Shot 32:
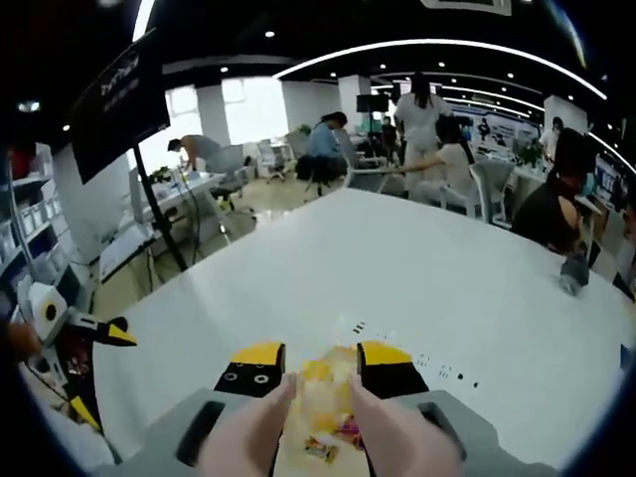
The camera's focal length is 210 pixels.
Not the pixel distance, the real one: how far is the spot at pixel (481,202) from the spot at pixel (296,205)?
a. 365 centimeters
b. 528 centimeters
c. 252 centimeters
c
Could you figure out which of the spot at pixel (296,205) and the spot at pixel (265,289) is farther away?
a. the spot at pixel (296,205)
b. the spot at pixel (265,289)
a
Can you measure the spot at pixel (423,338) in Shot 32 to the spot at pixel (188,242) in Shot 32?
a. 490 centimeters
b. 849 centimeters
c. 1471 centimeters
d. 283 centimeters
d
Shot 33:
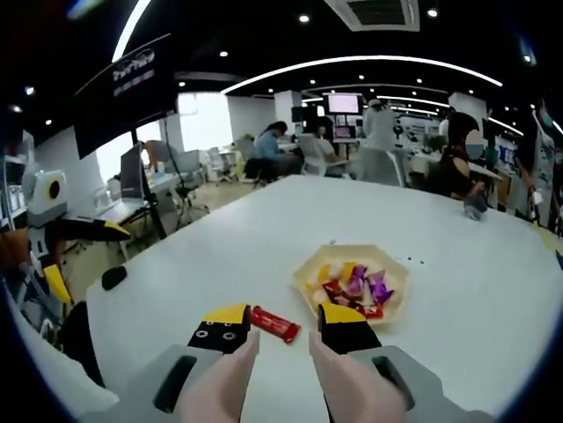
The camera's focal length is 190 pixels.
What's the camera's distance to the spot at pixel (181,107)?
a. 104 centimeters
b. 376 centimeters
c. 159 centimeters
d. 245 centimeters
b
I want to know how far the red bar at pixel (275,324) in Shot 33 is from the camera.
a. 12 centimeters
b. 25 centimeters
b
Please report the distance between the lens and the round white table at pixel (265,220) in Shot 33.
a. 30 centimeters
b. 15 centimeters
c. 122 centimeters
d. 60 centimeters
d
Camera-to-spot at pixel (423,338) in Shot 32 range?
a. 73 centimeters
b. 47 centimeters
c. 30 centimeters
c
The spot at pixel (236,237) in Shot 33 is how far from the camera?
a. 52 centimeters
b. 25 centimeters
a
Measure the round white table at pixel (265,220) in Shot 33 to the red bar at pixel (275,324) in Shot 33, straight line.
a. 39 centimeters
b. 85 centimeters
a
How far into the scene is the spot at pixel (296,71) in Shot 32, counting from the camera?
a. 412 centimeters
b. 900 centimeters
a
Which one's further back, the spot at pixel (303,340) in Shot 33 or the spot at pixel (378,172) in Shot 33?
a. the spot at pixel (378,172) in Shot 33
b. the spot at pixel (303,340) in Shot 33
a
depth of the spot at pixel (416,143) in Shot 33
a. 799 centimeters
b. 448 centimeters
b
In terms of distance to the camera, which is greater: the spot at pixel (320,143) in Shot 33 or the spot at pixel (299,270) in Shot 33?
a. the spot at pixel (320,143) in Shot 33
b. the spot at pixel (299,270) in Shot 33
a
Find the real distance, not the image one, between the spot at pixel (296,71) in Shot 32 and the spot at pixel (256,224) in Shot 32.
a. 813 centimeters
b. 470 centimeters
b
